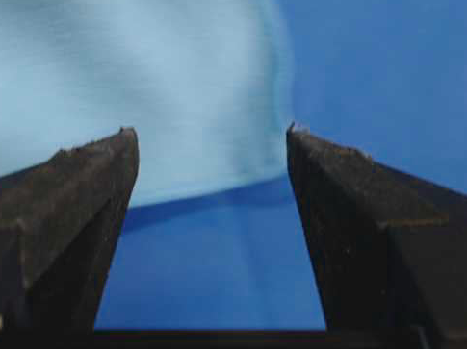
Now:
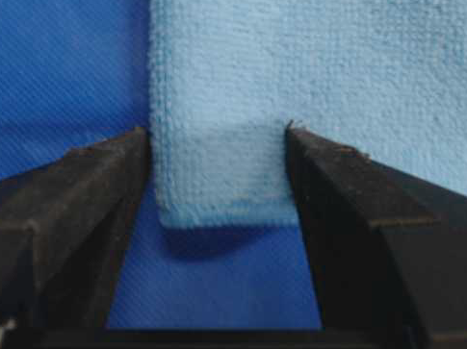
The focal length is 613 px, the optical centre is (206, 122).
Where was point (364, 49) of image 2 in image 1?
[64, 99]
